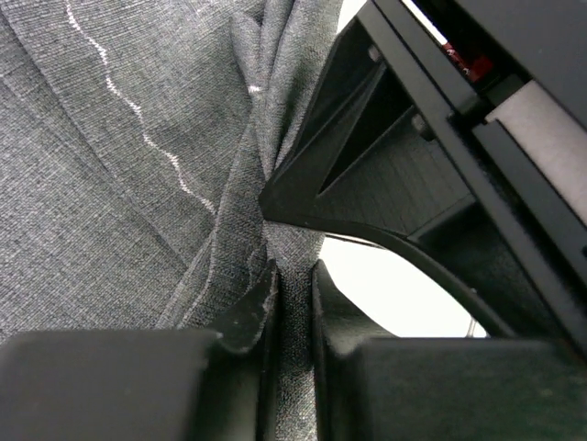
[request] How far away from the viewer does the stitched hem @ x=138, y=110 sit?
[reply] Estimated at 14 centimeters.
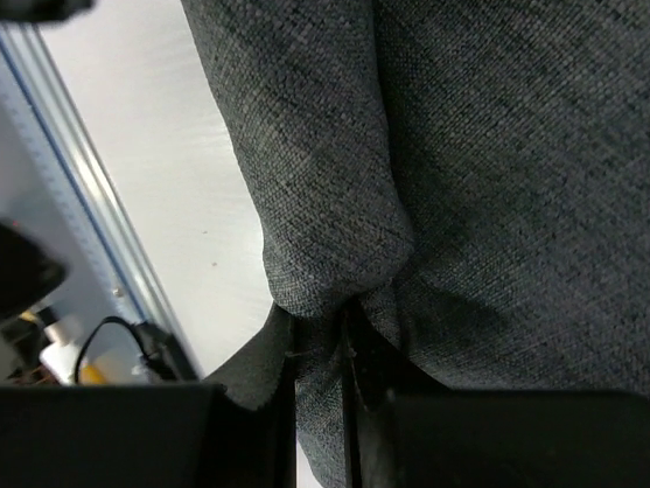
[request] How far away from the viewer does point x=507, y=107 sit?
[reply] Estimated at 10 centimeters.
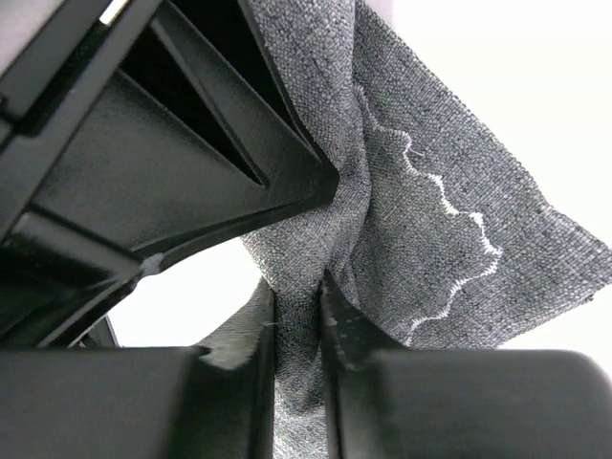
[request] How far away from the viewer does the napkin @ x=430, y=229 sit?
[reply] Estimated at 12 centimeters.
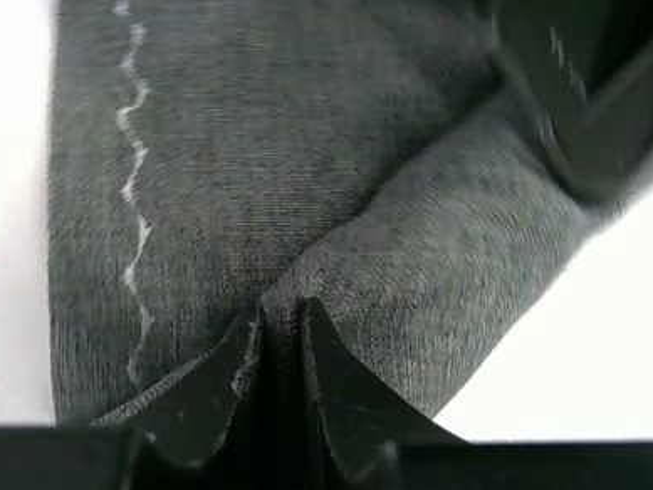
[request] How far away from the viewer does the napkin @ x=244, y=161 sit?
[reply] Estimated at 17 centimeters.
